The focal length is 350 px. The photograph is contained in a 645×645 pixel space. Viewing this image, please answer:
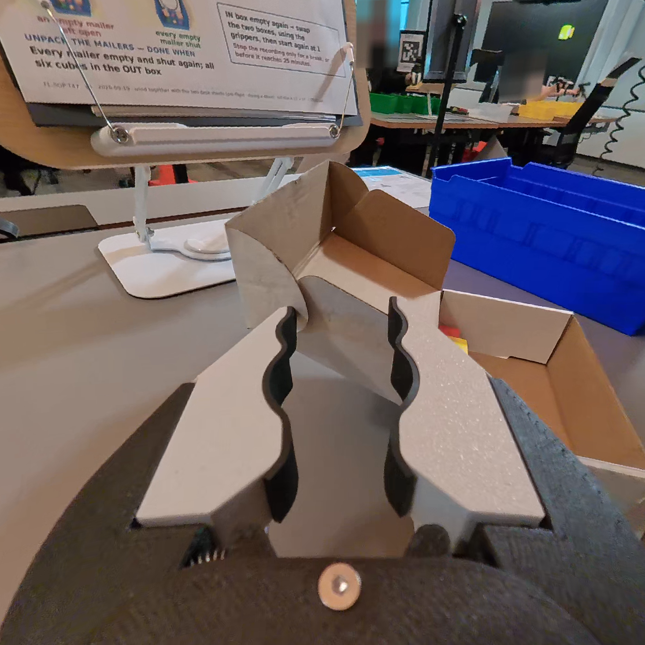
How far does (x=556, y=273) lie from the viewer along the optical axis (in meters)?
0.38

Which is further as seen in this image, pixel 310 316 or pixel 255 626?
pixel 310 316

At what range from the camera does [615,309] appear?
1.125ft

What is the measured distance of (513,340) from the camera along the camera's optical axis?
29.0cm

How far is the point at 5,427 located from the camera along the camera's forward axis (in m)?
0.23

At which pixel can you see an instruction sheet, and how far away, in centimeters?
(161, 13), 28.1 centimeters

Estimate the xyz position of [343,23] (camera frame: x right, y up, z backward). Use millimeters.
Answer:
(24, 294, -373)

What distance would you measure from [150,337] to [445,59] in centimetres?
142.1

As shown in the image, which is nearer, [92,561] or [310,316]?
[92,561]

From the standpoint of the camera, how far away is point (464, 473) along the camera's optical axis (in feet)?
0.22

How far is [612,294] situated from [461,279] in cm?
15.2

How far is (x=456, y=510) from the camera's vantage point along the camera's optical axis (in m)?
0.06

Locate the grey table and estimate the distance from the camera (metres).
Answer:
[37,357], 0.280 metres

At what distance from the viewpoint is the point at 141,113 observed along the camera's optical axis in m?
0.28

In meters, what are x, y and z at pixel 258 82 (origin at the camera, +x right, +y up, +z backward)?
(-0.053, 0.205, -0.325)

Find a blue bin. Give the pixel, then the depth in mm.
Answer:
[564,242], 358 mm

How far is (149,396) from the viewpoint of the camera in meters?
0.25

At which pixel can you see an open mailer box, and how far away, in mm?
(564, 407), 245 mm

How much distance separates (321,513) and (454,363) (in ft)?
0.44

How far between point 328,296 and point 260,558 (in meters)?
0.11
